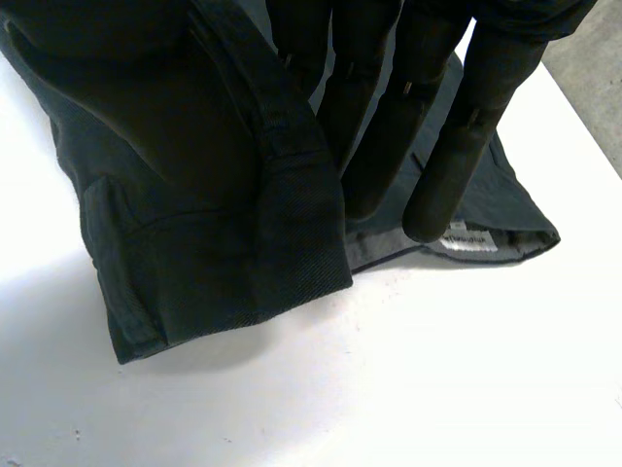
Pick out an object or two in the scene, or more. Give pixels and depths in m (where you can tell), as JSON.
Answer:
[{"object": "shorts", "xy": [216, 270]}, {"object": "labelled waistband", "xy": [467, 242], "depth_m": 0.272}]

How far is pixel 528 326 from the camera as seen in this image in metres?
0.282

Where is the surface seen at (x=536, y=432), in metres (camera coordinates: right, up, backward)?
(0.145, -0.128, -0.239)

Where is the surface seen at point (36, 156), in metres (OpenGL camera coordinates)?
(-0.114, 0.031, -0.160)

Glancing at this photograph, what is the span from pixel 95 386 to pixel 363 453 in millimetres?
119

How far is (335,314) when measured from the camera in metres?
0.200

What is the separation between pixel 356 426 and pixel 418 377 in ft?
0.166

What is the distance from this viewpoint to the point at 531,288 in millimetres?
305

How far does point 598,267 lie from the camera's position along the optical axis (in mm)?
390

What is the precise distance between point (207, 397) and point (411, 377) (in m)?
0.113

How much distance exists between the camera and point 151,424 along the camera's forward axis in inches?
5.49

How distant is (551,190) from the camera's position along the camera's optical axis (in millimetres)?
411

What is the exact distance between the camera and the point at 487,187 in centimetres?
32.9

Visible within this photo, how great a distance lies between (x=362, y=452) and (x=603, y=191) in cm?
51.8

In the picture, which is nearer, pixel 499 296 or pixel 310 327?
pixel 310 327

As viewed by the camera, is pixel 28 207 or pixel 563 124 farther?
pixel 563 124

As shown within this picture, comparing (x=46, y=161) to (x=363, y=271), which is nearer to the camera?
(x=46, y=161)

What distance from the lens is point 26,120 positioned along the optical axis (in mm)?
164
